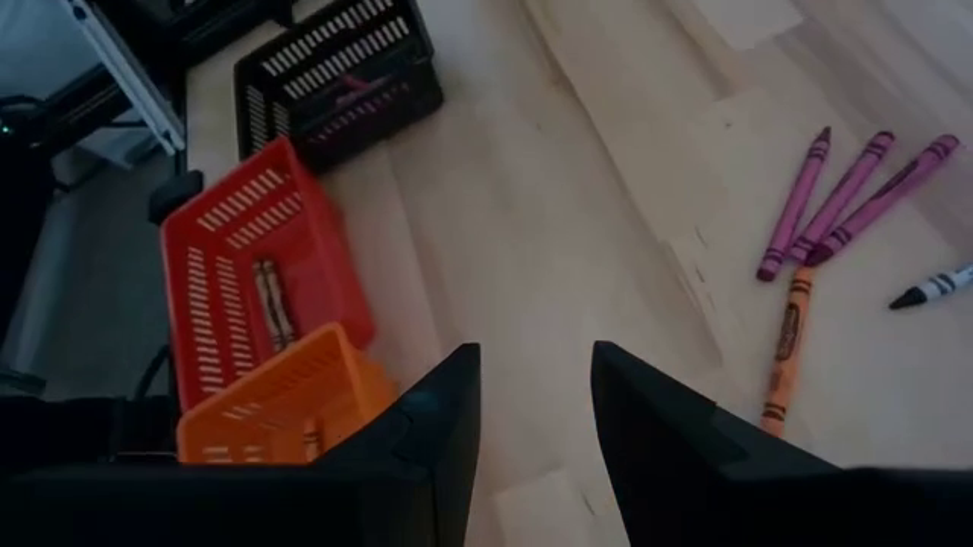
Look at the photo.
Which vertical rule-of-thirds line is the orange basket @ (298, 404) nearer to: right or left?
left
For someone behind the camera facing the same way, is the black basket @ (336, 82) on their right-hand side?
no
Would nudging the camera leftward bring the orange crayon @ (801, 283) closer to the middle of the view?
no
